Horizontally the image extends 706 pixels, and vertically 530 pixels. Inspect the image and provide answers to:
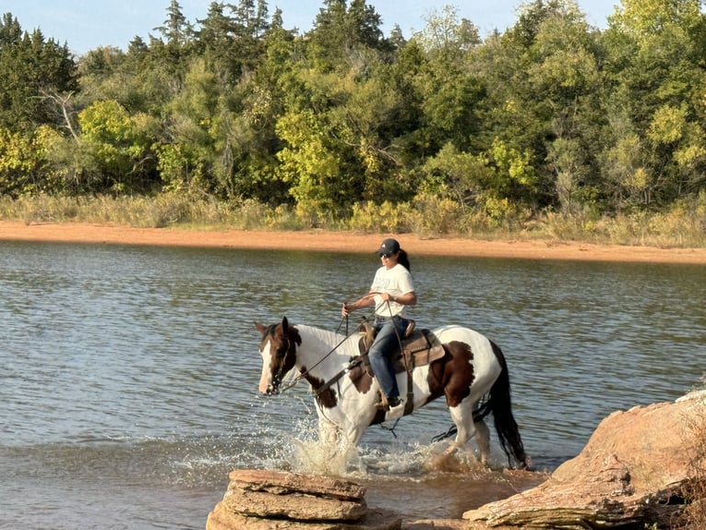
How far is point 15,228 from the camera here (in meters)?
45.6

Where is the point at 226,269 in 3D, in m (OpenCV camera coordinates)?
(-4.13, 0.14, 32.06)

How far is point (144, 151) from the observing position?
51870mm

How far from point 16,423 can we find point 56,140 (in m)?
40.8

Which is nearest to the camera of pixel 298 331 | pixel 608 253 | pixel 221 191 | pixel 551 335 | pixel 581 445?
pixel 298 331

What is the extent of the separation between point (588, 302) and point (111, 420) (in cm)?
1607

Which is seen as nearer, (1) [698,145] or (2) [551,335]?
(2) [551,335]

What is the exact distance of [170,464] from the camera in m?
10.6

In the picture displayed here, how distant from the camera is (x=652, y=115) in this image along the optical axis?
45006 millimetres

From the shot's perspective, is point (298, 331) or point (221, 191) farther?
point (221, 191)

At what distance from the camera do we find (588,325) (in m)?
21.7

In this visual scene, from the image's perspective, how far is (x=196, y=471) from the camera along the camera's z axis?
1041cm

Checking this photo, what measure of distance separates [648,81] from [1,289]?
31.7 m

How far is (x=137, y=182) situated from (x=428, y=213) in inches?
692

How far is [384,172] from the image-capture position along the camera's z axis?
48.0m

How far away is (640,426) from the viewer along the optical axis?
906 cm

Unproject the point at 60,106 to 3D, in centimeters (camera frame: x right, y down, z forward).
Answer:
(-1621, -877, 5437)

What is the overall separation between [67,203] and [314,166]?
1274cm

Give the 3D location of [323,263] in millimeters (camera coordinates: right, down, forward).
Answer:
(-1034, -49, 34375)

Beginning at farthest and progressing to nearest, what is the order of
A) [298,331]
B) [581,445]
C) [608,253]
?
[608,253]
[581,445]
[298,331]

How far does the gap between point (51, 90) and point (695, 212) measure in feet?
112

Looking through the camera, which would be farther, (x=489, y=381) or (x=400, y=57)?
(x=400, y=57)

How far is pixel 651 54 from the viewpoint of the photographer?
46.5 metres
